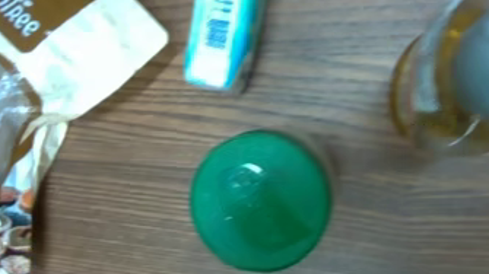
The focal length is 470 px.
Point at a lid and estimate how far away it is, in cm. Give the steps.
Position in the image: (262, 187)
Endpoints: (211, 151), (310, 250)
Apparent size = √((310 − 211)² + (250 − 151)²) = 140 px
True size ≈ 6.4 cm
Depth = focal length × true size ÷ apparent size = 470 × 6.4 ÷ 140 = 21.5 cm
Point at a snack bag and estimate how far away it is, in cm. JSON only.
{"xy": [47, 35], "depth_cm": 25.7}
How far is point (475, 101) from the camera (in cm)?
12.2
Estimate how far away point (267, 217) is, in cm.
21.5
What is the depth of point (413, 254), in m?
0.290
